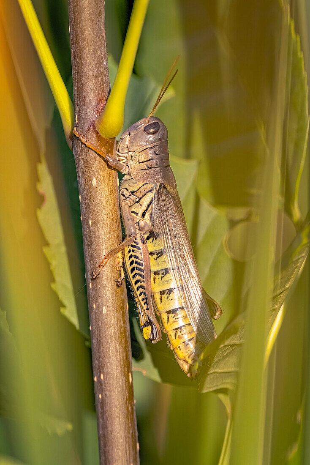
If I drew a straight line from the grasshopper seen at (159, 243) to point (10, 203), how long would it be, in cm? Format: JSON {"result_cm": 2.2}
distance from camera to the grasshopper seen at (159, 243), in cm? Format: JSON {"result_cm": 6.4}
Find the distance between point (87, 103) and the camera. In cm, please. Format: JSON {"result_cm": 4.4}
